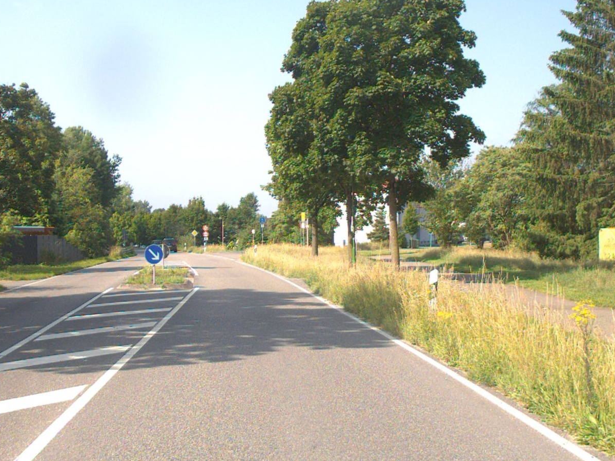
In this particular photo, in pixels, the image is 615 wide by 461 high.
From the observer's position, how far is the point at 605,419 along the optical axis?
268 inches

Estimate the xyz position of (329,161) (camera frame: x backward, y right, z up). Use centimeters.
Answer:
(-2675, 70, 212)

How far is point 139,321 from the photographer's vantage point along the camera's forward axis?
15769 mm

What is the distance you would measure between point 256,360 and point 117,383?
2.36 metres

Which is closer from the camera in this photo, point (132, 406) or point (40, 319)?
point (132, 406)

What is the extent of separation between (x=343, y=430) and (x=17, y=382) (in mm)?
4136

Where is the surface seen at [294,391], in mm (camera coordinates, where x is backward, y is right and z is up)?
(-8602, -135, -1594)

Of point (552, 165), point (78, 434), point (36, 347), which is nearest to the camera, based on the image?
point (78, 434)

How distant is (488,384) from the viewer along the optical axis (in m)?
9.23

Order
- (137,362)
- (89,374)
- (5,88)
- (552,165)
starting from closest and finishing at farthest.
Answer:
(89,374), (137,362), (5,88), (552,165)

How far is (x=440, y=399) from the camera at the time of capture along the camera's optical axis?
8.45 m

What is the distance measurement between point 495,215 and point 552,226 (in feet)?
49.0

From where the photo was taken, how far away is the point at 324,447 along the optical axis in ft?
20.8

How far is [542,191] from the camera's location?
40383 mm

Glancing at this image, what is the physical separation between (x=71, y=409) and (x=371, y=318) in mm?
9283

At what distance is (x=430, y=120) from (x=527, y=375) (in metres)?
17.5

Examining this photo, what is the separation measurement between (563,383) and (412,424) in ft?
5.11

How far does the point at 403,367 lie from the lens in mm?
10457

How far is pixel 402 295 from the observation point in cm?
1571

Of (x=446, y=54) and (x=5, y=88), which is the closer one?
(x=446, y=54)

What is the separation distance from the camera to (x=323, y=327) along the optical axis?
608 inches

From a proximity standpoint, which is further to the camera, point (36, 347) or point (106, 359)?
point (36, 347)

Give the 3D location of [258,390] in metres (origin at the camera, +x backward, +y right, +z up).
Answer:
(-8.69, -0.52, -1.61)
